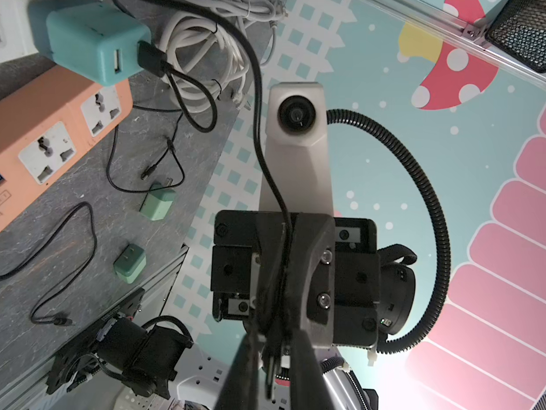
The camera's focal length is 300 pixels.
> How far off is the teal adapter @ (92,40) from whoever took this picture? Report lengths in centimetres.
approx. 14.2 cm
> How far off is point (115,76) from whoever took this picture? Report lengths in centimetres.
approx. 15.9 cm
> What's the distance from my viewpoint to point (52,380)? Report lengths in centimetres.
approx. 41.3 cm
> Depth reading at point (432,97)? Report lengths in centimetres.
approx. 68.3 cm
